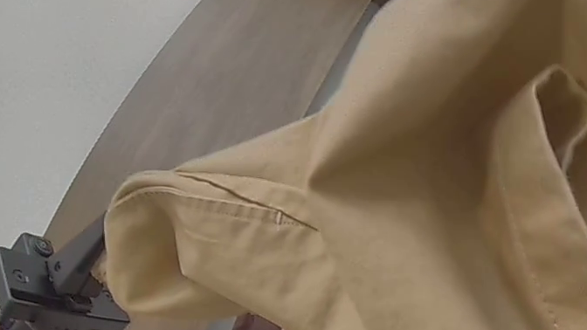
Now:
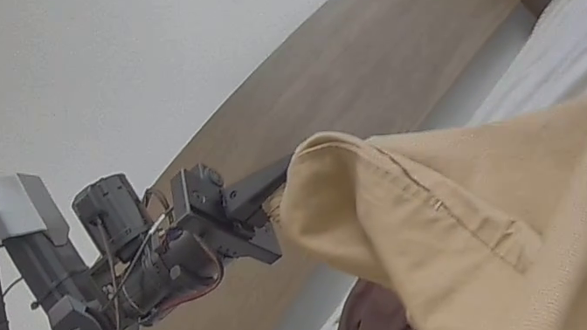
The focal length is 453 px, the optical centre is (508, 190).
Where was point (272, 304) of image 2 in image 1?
out of view
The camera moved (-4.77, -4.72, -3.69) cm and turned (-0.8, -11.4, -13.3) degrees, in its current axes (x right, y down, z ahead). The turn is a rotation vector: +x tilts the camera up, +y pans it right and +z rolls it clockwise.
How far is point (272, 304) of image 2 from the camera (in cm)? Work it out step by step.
Same point in image 1: out of view, so can't triangulate
Depth ~ 88.3 cm
